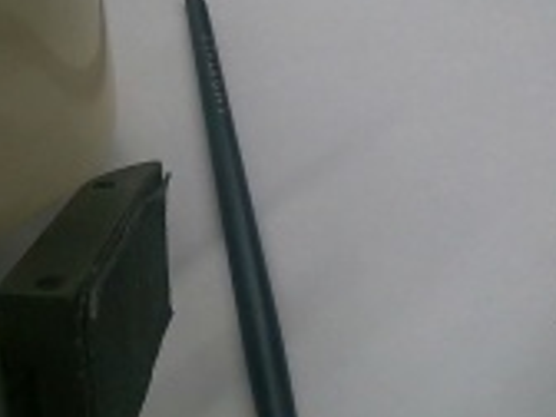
I'm trying to figure out if the surface at x=309, y=345 or the surface at x=44, y=296 is closer to the camera. Which?
The surface at x=44, y=296, by the look of it.
Find the depth of the surface at x=239, y=193.
Its depth is about 16.3 cm.
What distance is the surface at x=107, y=134 from the camera at?
Its depth is about 15.8 cm.
What's the distance to the surface at x=206, y=415 from the camera position?
Approximately 14.6 cm.
If I drew a straight line from the surface at x=44, y=296 to the surface at x=206, y=415, how long would it be?
Roughly 8.2 cm in a straight line.
I'd like the distance from the camera to the surface at x=534, y=137.
18.1 cm.
